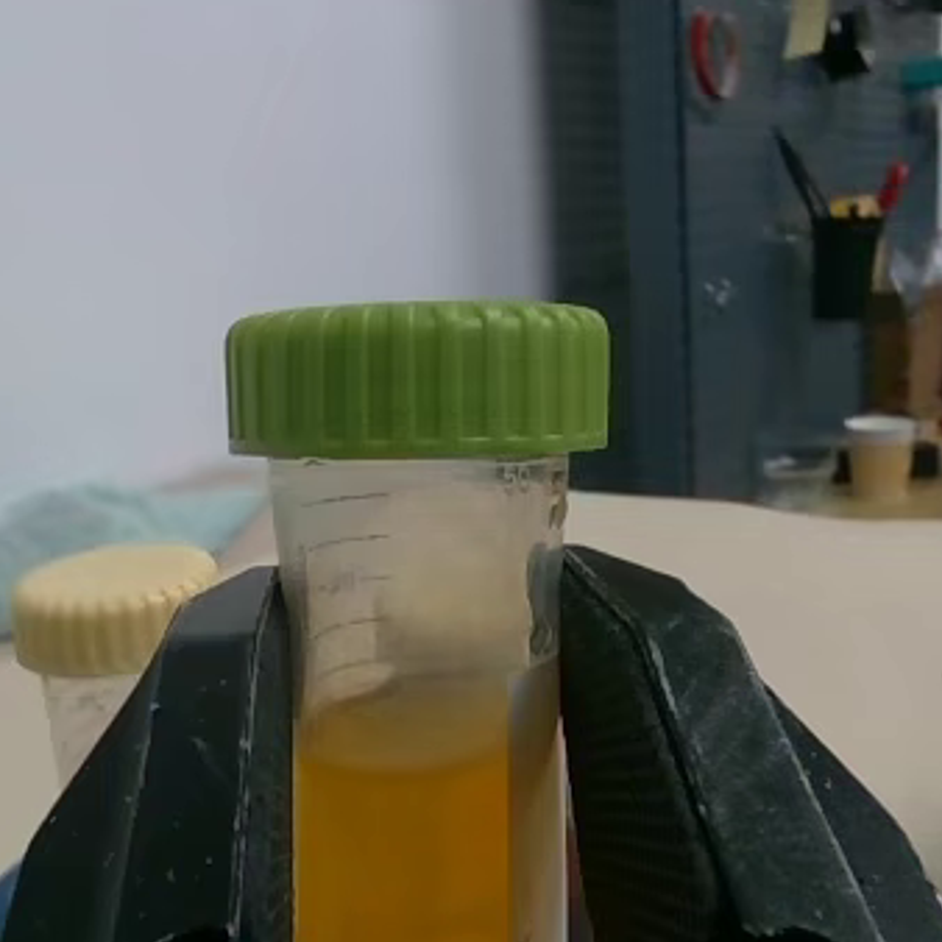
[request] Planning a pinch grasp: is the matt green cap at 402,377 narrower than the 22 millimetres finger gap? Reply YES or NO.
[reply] YES.
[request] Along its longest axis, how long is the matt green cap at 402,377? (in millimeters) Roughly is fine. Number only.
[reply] 30
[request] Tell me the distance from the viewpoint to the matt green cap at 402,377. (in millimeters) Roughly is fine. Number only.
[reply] 78
